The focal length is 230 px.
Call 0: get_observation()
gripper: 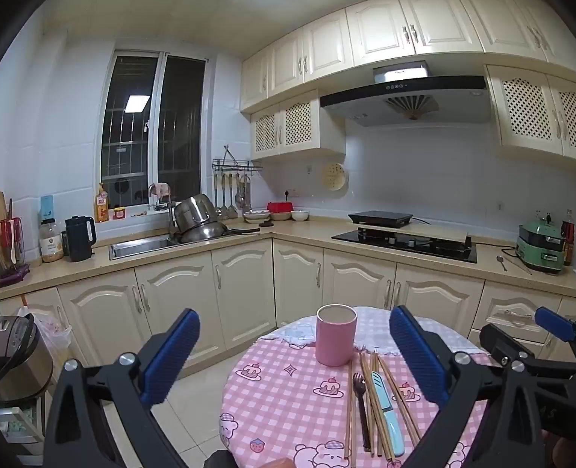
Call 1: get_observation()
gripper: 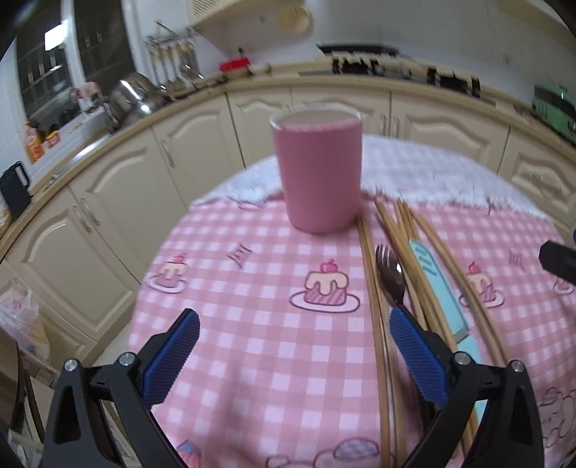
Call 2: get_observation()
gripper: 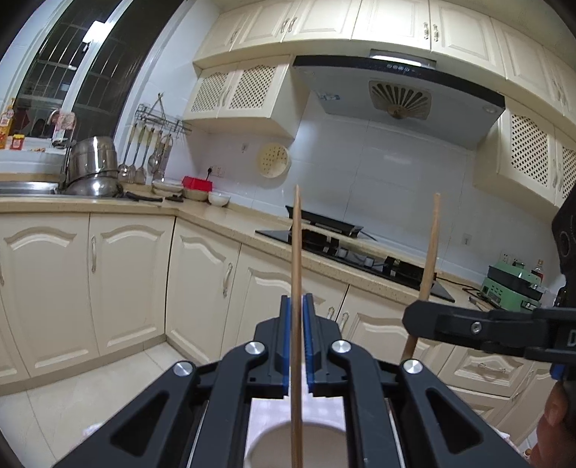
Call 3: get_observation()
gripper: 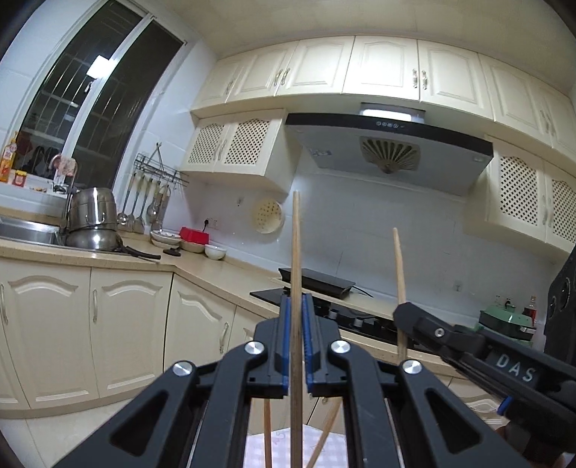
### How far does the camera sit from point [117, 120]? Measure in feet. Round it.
I'd say 3 feet.

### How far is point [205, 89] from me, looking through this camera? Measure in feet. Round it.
It's roughly 5 feet from the lens.

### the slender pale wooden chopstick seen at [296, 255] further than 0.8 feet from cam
no

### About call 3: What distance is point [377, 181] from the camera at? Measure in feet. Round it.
4 feet from the camera.

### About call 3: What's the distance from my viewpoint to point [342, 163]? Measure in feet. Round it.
About 4 feet.

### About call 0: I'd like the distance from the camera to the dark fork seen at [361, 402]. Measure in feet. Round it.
Its depth is about 1 foot.

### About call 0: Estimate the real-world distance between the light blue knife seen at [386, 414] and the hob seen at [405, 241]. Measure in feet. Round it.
Best guess: 3 feet.

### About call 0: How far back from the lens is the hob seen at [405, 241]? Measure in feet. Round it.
3 feet.

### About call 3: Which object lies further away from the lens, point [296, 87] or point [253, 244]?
It's point [253, 244].

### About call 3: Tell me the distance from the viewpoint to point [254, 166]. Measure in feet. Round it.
I'd say 4 feet.

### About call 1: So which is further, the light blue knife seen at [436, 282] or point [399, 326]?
The light blue knife seen at [436, 282] is more distant.

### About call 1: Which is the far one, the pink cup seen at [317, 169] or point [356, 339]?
The pink cup seen at [317, 169] is the more distant one.

